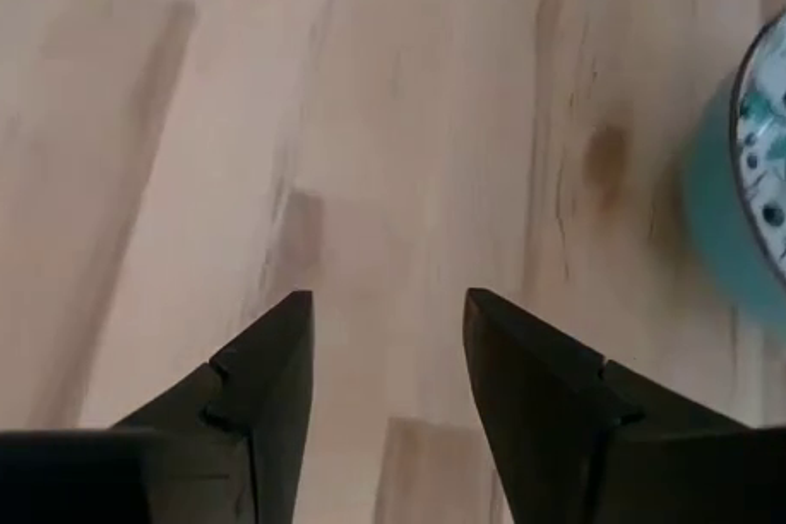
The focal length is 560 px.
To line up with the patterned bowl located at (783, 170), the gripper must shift right.
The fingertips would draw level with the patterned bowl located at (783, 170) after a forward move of 4 inches.
